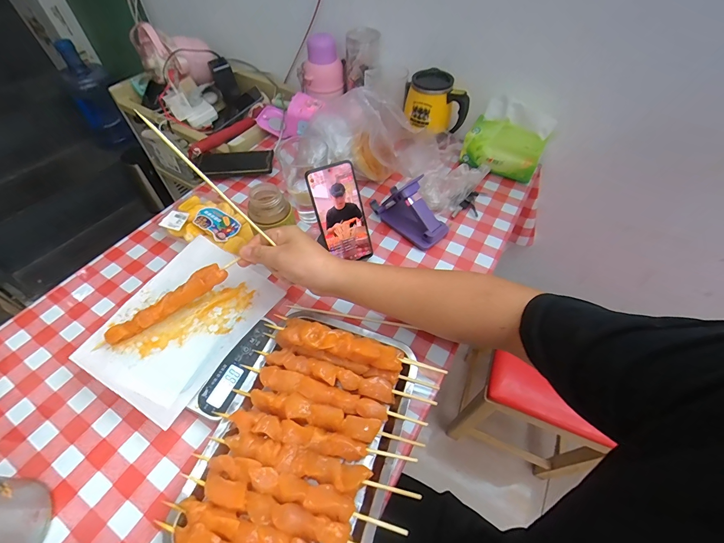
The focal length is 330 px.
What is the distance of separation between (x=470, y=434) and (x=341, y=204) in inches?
30.77

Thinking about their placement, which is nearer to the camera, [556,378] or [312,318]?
[556,378]

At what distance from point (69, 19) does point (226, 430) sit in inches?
59.85

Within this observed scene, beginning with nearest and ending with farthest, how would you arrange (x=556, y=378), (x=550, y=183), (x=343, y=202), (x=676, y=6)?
(x=676, y=6)
(x=556, y=378)
(x=343, y=202)
(x=550, y=183)

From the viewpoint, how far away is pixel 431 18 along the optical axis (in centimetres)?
61.4

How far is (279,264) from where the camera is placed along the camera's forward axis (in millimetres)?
415

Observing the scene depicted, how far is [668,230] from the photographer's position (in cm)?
59.9

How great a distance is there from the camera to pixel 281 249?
1.369 ft

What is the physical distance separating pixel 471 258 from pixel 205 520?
498 millimetres

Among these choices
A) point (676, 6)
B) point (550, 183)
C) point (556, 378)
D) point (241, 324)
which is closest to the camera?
point (676, 6)

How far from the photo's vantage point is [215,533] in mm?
320

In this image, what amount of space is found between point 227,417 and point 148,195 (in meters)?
1.231

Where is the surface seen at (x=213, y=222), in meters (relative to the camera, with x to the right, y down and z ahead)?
(-0.253, -0.083, 0.561)

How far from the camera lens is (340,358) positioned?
428 millimetres

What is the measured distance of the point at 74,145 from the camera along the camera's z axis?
58.97 inches

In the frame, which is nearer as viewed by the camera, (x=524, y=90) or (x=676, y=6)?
(x=676, y=6)

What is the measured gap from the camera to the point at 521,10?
0.401 metres

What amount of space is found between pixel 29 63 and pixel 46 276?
93.0 cm

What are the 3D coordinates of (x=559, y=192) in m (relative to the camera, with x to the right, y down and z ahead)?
(0.413, -0.166, 0.688)

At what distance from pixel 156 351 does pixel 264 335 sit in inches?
5.19

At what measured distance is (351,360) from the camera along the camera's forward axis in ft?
1.401

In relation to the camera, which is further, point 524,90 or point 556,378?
point 524,90

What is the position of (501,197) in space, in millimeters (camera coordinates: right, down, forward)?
(273, -146, 644)
